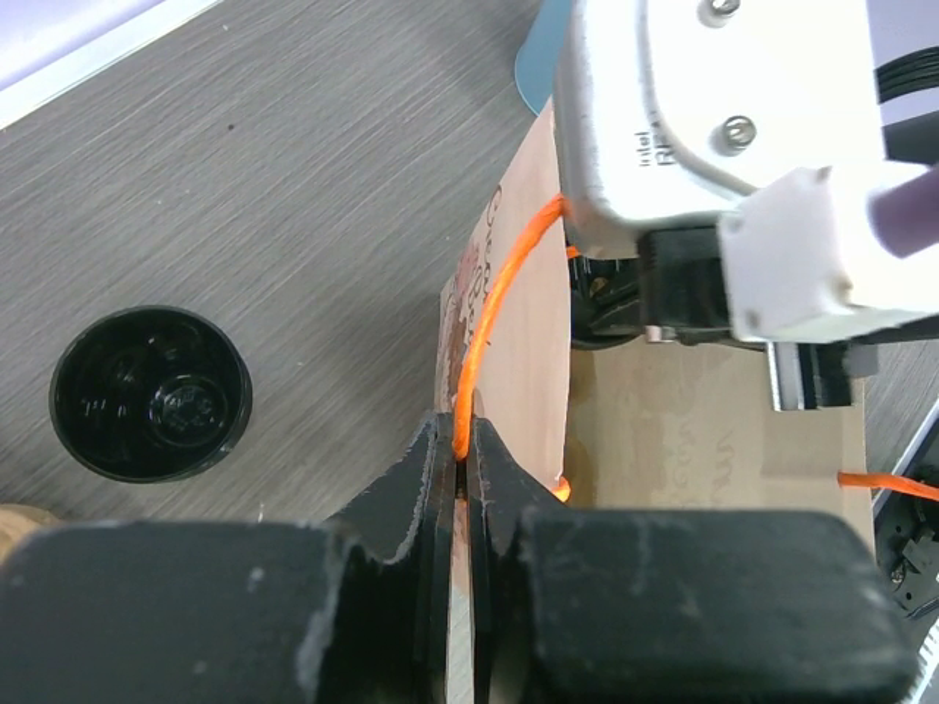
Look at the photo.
Which side of the black cup near column 151, row 385, left or right from the camera's view, is nearer to the light-blue cup near column 536, row 59 for a hand to reach in?
Right.
If a conveyor moved the black cup near column 151, row 385 sideways until it reached the gripper, would it carry the black cup near column 151, row 385 right or left in the camera image?
Right.
After a quarter turn clockwise of the image, which of the black cup near column 151, row 385 or the light-blue cup near column 536, row 59 lies closer to the left edge?
The black cup.
